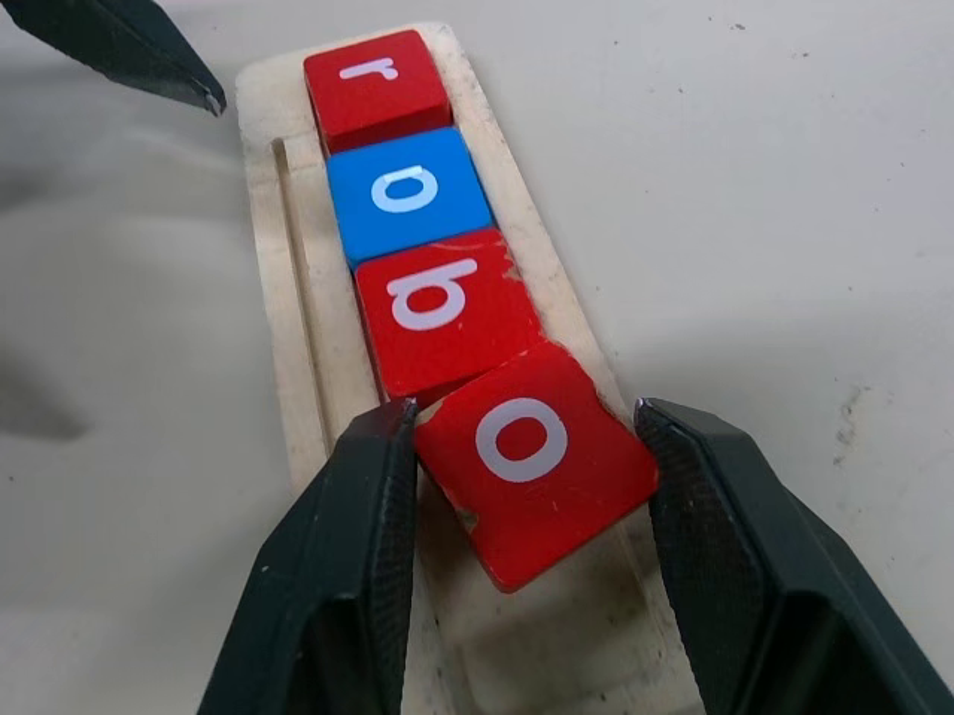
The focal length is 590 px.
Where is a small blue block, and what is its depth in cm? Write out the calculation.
Location: (409, 192)
Edges: (335, 214), (475, 170)
Apparent size = sqrt((475 - 335)**2 + (214 - 170)**2) = 147 px
True size ~ 3.1 cm
Distance from the camera = focal length * true size / apparent size = 590 * 3.1 / 147 = 12.4 cm
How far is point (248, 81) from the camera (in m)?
0.159
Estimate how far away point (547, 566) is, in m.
0.087
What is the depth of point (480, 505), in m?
0.091
